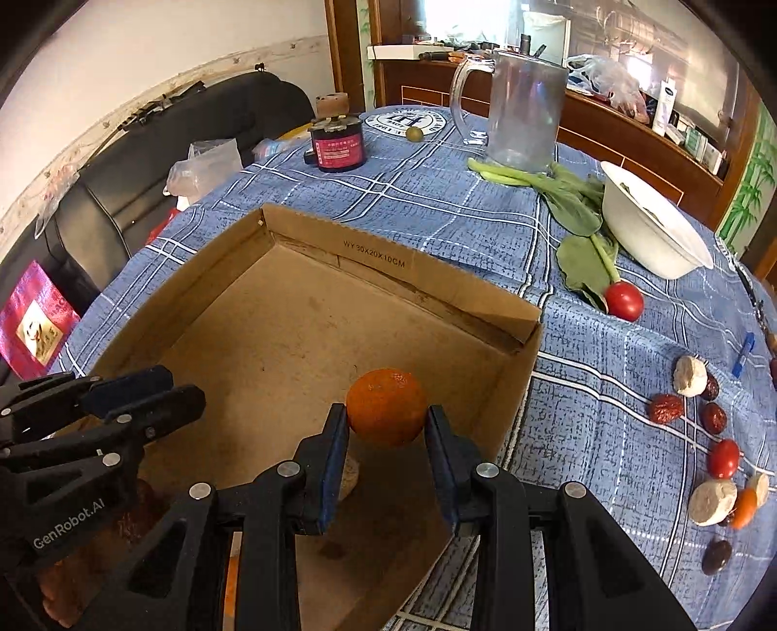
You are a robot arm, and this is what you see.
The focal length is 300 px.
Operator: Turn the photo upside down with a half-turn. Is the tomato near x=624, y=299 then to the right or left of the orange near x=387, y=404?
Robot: left
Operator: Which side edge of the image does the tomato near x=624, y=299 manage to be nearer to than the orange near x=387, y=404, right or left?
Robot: right
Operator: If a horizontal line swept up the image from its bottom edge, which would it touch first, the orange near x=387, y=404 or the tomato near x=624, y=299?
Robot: the orange
